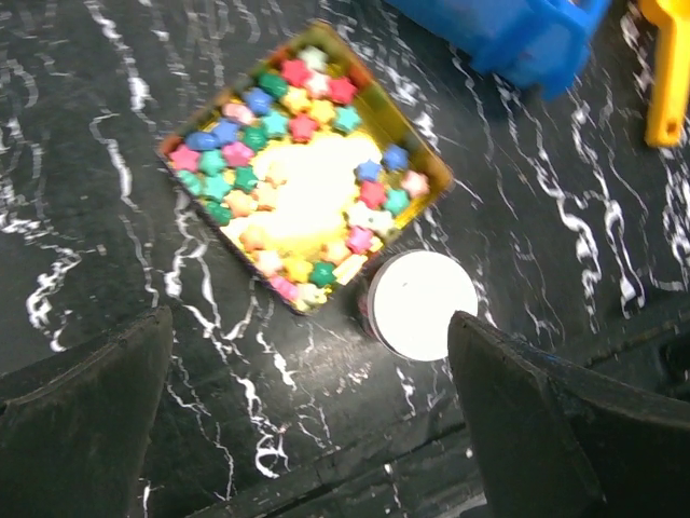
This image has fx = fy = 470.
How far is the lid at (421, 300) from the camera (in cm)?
36.0
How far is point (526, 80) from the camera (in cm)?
42.3
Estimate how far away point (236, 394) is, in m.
0.393
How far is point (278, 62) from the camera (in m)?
0.389
